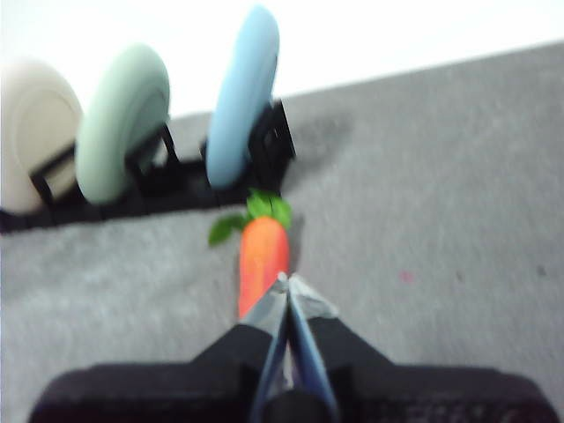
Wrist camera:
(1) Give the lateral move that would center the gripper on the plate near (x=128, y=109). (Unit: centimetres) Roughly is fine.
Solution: 17 centimetres left
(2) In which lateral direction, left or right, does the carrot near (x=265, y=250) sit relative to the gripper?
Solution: Left
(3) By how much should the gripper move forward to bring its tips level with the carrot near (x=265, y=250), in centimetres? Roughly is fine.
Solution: 17 centimetres
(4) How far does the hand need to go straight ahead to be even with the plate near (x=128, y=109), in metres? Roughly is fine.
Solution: 0.32 metres
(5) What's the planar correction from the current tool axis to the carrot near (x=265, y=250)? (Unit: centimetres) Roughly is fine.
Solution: 2 centimetres left and 7 centimetres down
